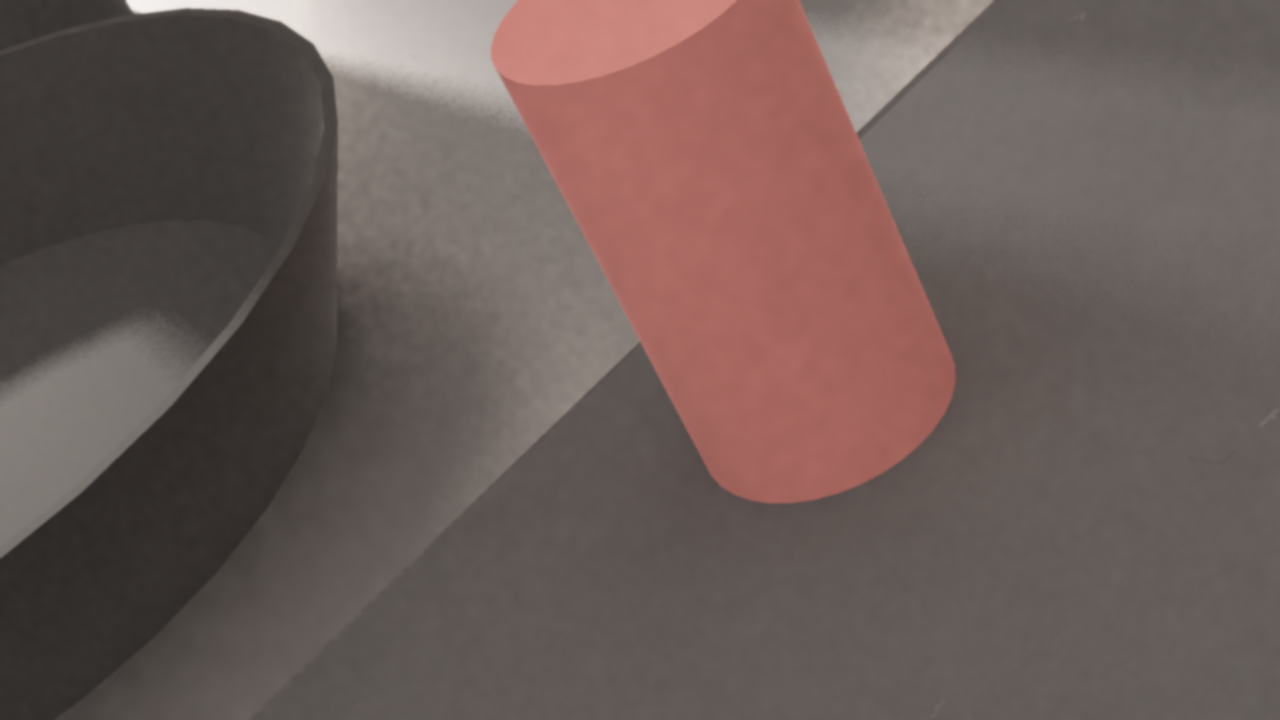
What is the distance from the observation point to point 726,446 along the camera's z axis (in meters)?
0.350

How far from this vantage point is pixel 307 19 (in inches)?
23.36

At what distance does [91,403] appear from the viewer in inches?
18.34

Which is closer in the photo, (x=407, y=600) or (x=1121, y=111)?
(x=407, y=600)

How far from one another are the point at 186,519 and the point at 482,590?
5.7cm

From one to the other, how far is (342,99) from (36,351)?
0.330ft

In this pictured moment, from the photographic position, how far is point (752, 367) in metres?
0.335

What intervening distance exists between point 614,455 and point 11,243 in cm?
22.2

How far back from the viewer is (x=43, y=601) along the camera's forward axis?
364 mm

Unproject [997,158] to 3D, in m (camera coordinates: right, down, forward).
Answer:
(0.066, -0.037, 0.405)

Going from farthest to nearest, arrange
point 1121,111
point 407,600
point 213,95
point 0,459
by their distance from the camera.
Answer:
1. point 213,95
2. point 0,459
3. point 1121,111
4. point 407,600

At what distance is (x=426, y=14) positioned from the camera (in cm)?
56.3

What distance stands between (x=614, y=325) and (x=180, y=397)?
0.285 feet

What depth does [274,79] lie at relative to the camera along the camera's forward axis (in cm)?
47.6

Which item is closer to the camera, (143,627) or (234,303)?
(143,627)

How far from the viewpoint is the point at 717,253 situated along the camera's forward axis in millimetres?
323

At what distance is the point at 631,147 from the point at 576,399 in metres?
0.095

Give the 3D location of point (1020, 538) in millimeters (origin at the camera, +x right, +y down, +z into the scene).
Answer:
(56, 26, 324)

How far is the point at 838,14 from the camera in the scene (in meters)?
0.472

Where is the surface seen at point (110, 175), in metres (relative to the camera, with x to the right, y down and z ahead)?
(-0.127, -0.044, 0.527)

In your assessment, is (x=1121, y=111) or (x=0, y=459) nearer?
(x=1121, y=111)

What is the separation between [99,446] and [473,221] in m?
0.091

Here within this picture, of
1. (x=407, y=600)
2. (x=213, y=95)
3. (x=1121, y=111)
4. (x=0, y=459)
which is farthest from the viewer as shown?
(x=213, y=95)
